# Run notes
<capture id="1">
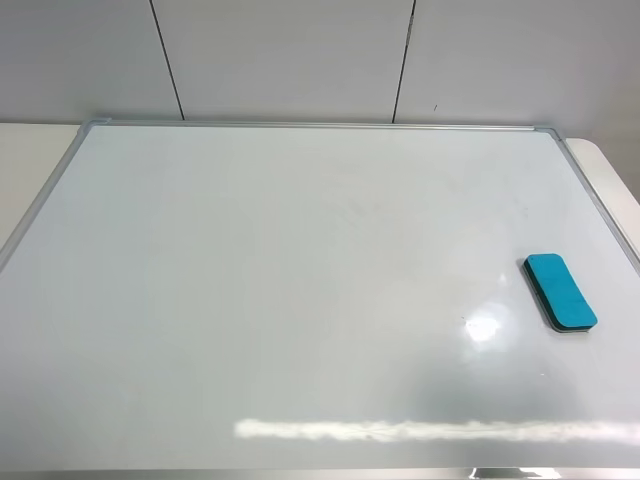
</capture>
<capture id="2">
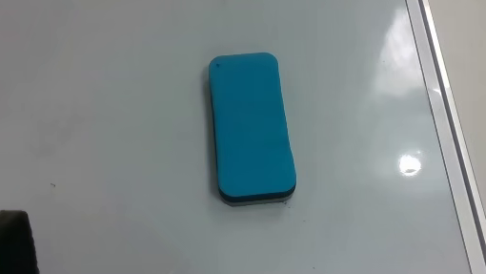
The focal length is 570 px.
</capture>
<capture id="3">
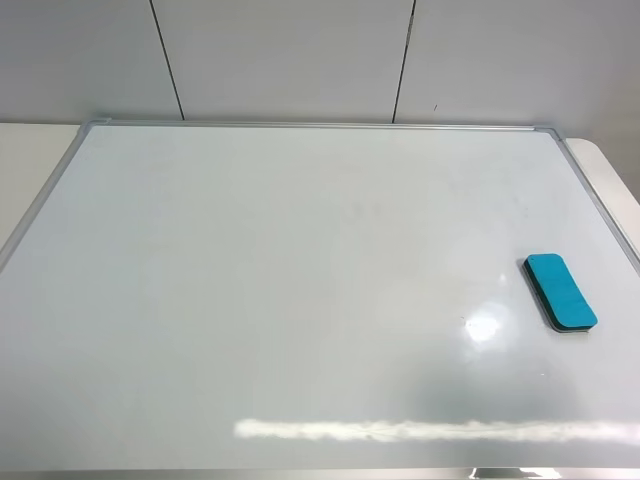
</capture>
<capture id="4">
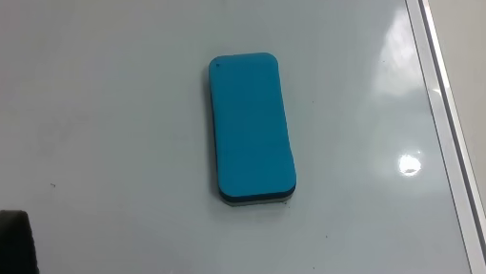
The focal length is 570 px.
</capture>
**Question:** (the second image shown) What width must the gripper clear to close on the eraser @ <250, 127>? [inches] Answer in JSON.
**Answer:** {"answer_in": 2.2}

